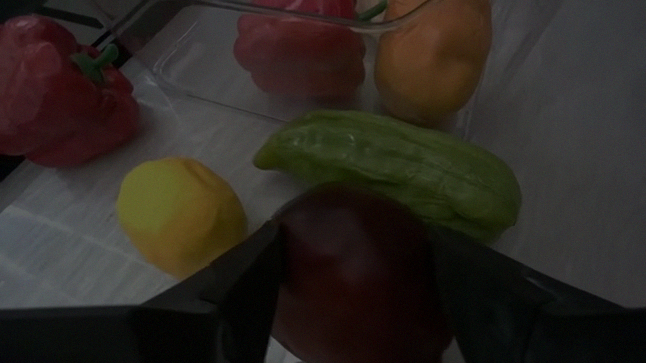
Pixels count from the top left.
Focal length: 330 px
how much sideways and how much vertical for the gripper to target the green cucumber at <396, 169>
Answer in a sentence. Depth aside, aligning with the green cucumber at <396, 169> needs a move of 17 millimeters right and 18 millimeters up.
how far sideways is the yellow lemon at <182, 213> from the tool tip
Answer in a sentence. The arm's lateral step to align the jaws with the yellow lemon at <182, 213> is 66 millimeters left.
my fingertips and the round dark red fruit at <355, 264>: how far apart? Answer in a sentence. Right now, the round dark red fruit at <355, 264> is 20 millimeters from the gripper tips.
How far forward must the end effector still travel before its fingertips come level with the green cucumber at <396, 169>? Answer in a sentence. Measured along the approach axis, the fingertips are short of the green cucumber at <396, 169> by 23 millimeters.
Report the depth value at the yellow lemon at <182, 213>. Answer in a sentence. Measured from the camera, the yellow lemon at <182, 213> is 125 millimeters away.
